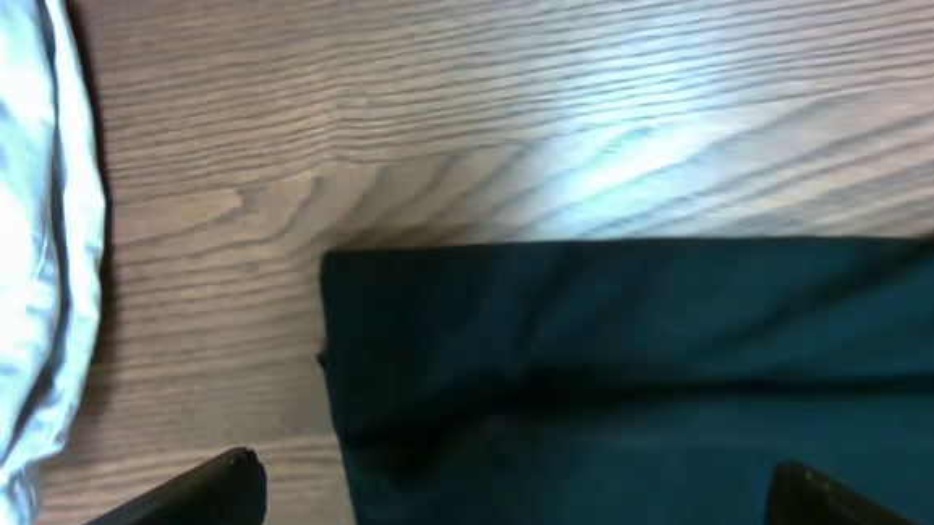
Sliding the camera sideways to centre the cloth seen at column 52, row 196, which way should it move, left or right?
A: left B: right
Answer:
A
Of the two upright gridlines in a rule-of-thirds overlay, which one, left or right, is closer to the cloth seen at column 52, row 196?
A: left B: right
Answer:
A
